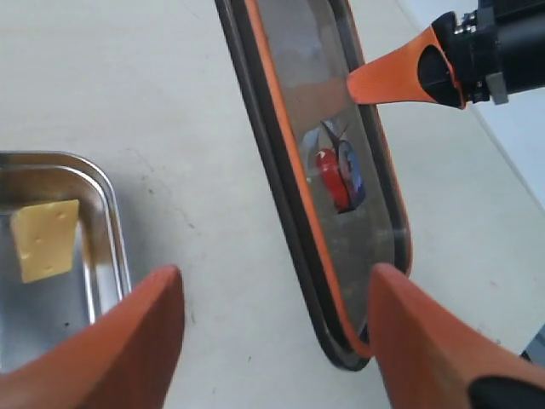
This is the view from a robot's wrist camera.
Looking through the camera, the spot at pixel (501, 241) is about 63.8 cm away.
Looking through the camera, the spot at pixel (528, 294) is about 60.9 cm away.
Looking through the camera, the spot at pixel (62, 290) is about 31.3 cm away.
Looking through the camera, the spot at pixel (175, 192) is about 39.8 cm away.
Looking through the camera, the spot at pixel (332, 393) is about 38.4 cm away.
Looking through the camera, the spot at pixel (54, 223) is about 28.2 cm away.
